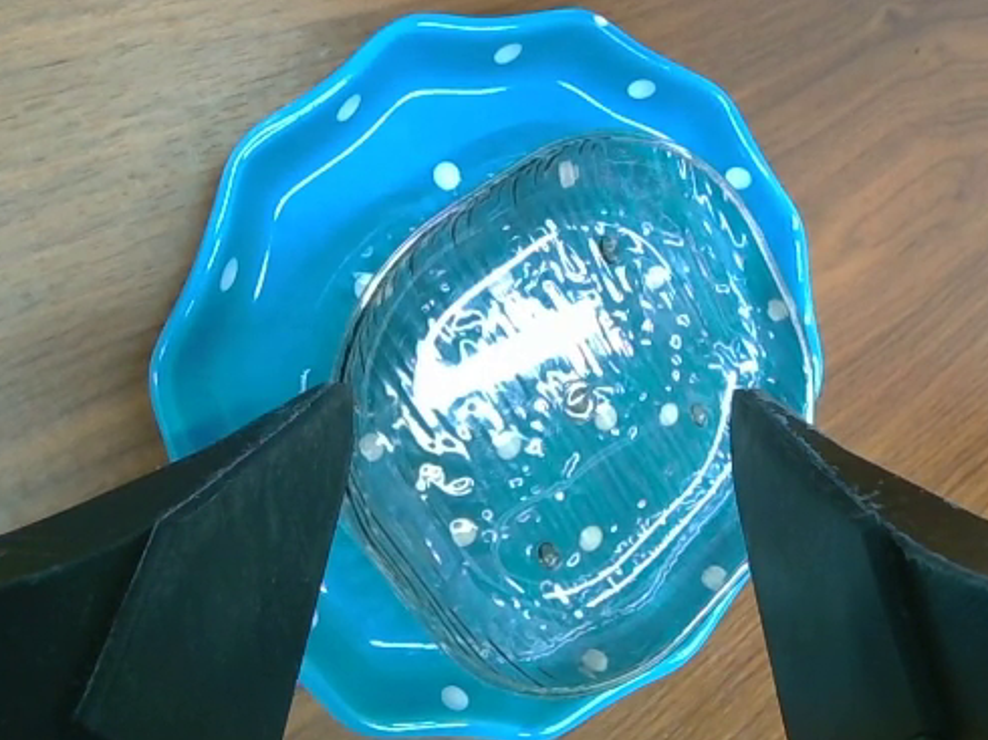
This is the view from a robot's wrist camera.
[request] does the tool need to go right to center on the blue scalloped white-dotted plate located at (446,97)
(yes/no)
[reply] no
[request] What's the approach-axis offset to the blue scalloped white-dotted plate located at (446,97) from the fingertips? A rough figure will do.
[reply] About 10 centimetres.
